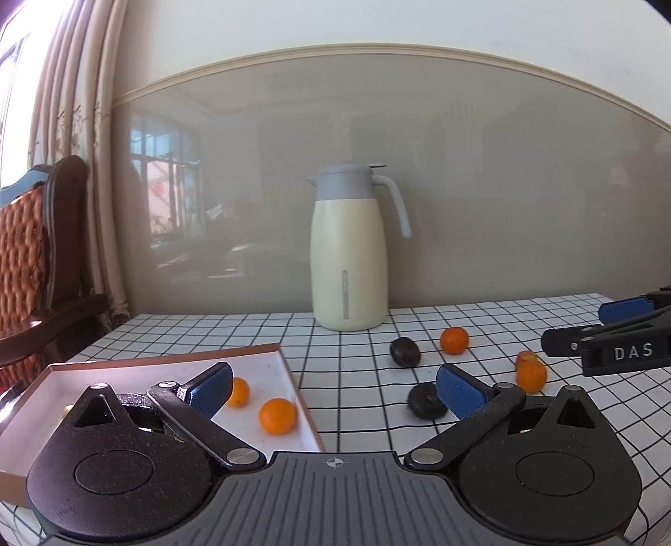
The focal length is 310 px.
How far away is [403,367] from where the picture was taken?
0.389 metres

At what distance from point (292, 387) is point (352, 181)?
0.326 m

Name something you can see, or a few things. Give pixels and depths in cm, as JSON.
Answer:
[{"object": "dark fruit", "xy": [426, 400], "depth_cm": 28.0}, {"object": "white tray", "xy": [268, 360], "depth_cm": 36.9}]

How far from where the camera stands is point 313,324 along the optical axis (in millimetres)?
557

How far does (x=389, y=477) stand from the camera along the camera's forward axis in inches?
2.15

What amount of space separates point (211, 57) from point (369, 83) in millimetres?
373

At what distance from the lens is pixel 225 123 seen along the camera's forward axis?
0.566m

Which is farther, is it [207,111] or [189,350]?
[207,111]

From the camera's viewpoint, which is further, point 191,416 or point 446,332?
point 446,332

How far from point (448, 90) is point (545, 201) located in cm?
32.8

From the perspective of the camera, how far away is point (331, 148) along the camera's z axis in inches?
22.65

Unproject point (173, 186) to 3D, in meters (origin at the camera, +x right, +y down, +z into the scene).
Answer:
(-0.357, -0.229, 0.600)

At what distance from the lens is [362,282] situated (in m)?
0.495

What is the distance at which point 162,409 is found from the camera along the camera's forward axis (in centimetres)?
7.6

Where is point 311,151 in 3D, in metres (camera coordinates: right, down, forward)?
(-0.048, -0.274, 0.578)

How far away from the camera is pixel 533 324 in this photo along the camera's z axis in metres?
0.480

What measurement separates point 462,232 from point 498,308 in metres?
0.173

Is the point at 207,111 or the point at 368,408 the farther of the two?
the point at 207,111
